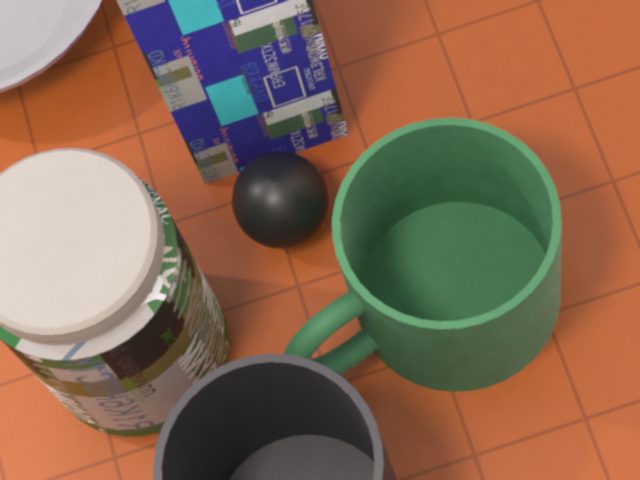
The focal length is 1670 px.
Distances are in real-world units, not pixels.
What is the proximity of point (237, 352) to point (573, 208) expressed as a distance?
15.0cm

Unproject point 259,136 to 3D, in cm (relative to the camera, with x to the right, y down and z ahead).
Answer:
(-2.5, -4.3, 68.7)

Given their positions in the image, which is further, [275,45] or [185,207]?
[185,207]

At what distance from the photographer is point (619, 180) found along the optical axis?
0.687 metres

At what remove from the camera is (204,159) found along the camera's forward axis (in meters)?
0.690

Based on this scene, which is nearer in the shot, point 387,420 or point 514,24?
point 387,420

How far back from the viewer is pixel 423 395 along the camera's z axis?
0.663 meters

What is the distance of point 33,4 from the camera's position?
0.751 meters

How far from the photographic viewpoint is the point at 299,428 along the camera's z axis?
2.134 ft

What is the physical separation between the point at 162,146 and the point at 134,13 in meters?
0.147

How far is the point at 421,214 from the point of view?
0.688 metres

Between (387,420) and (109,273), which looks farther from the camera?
(387,420)

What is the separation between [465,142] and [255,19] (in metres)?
0.094

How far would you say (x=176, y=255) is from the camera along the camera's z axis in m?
0.584

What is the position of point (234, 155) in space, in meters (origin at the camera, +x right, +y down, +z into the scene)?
(-0.036, -0.035, 0.695)

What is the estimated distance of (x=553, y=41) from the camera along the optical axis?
2.345ft

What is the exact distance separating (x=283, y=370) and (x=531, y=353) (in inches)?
4.73
